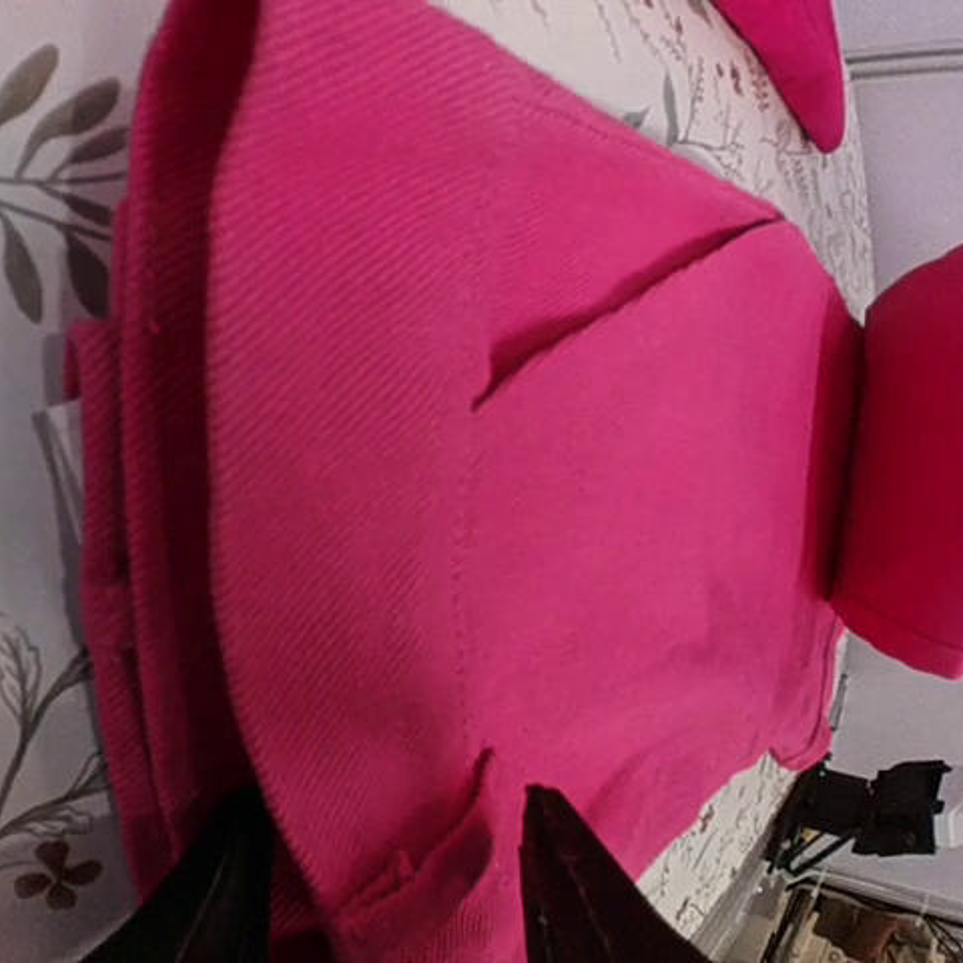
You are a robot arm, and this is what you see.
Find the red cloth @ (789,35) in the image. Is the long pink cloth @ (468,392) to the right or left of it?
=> left
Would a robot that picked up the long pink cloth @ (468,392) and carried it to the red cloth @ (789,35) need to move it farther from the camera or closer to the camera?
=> farther
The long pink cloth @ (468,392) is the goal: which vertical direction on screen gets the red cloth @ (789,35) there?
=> down
